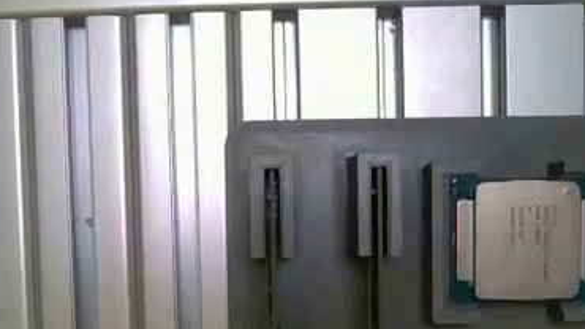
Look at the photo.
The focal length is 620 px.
| width of the processor chip in scene | 3.9 centimeters |
| the processor chip camera depth | 21.8 centimeters |
